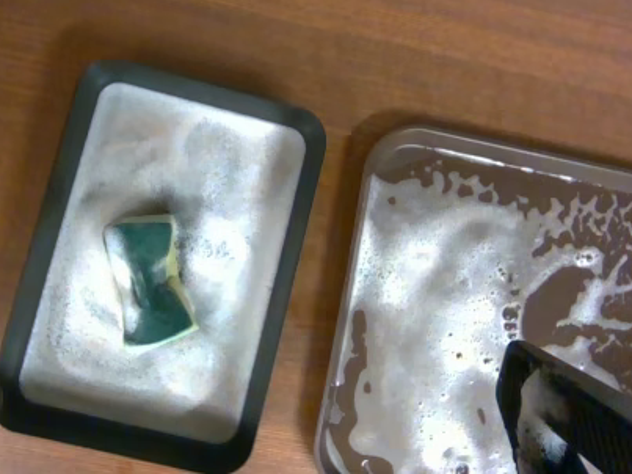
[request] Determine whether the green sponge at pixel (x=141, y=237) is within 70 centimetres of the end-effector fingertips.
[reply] Yes.
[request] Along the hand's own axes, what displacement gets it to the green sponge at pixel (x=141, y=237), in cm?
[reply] 7.9 centimetres left, 11.8 centimetres down, 24.5 centimetres forward.
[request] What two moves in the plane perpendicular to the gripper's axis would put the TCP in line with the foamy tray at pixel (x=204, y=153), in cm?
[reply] 3.8 centimetres left, 7.9 centimetres down.
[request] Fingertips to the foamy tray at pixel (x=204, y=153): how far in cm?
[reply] 32.4 centimetres.
